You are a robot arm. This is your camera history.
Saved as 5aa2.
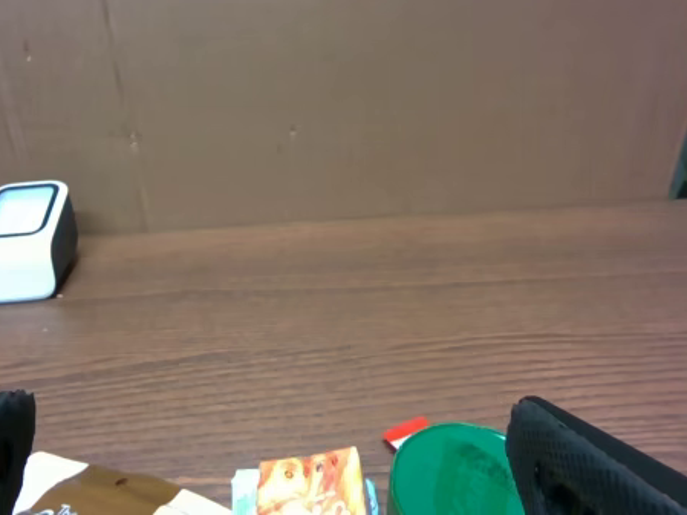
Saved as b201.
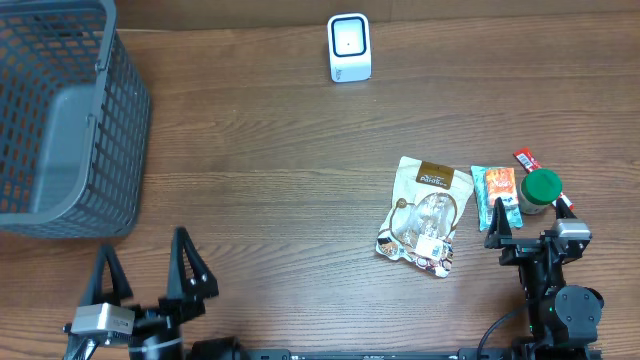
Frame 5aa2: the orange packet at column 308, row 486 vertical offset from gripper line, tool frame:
130 millimeters down
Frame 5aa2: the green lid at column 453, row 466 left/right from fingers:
72 millimeters to the right
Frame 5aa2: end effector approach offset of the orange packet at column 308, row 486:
90 millimeters
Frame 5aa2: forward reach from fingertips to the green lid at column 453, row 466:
71 millimeters
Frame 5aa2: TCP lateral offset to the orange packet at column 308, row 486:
16 millimeters to the right
